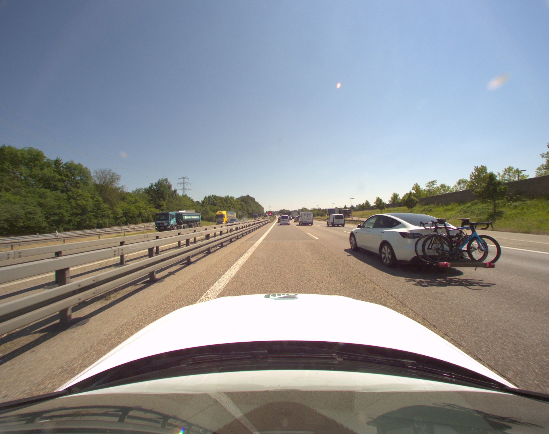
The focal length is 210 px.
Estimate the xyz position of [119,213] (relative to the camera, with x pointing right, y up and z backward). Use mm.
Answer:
(-38699, 643, -50170)

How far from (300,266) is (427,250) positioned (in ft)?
10.6

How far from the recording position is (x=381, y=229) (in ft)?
21.8

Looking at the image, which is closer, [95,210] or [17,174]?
[17,174]

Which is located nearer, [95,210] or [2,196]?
[2,196]

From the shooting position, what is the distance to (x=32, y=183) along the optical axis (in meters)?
34.8

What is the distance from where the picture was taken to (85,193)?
41844mm

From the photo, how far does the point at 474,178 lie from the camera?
34.2m

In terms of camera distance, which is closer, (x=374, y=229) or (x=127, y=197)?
(x=374, y=229)

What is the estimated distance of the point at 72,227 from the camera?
126ft

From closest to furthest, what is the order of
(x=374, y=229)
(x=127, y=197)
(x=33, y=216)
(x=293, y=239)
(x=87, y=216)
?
(x=374, y=229), (x=293, y=239), (x=33, y=216), (x=87, y=216), (x=127, y=197)

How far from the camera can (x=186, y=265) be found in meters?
6.70

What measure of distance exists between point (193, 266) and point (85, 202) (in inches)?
1948

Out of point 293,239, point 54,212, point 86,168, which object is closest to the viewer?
point 293,239

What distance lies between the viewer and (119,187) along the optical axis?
2009 inches

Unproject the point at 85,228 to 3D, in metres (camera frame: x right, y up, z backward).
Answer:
(-39.89, -2.63, -42.55)

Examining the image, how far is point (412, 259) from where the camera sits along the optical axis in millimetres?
4962

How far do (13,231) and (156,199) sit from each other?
5253cm

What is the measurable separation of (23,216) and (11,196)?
4.89 m

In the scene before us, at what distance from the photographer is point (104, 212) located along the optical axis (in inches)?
1829

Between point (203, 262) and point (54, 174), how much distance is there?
163 feet

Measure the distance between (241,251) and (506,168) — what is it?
77.3 metres

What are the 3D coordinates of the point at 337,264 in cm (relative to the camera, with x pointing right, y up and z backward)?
(185, -152, -643)
